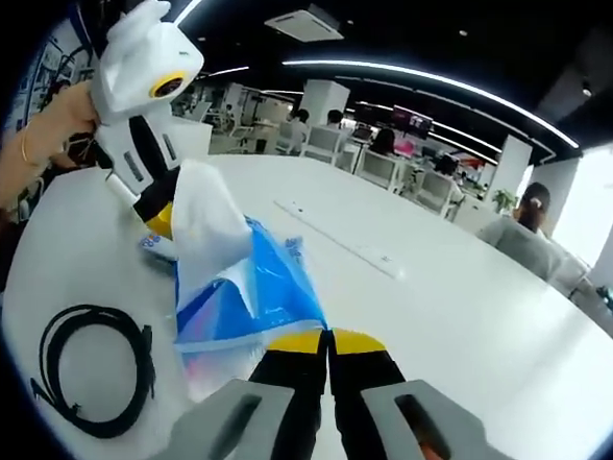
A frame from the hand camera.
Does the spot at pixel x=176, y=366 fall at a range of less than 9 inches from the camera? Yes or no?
yes

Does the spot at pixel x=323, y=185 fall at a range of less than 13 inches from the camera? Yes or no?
no

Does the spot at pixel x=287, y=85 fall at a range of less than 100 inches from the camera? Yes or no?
no

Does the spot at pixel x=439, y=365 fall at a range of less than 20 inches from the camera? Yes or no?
yes

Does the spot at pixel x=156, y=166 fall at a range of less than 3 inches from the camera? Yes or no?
no

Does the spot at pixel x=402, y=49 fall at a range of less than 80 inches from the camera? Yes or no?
no

